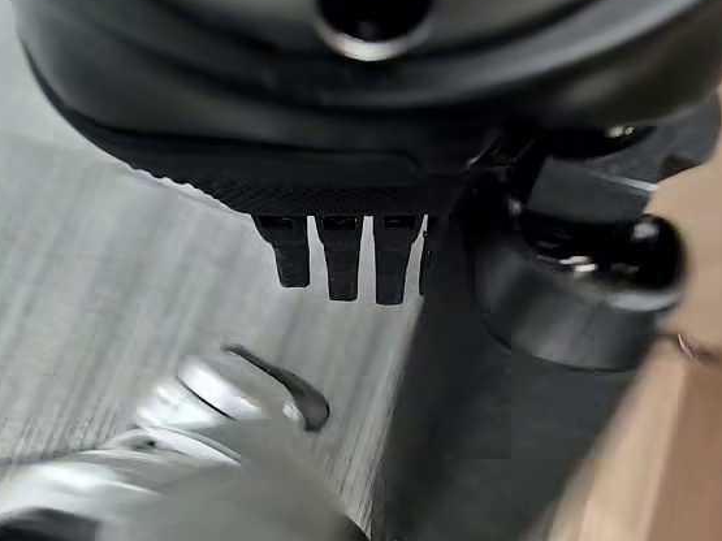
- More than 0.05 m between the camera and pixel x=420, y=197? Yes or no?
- yes
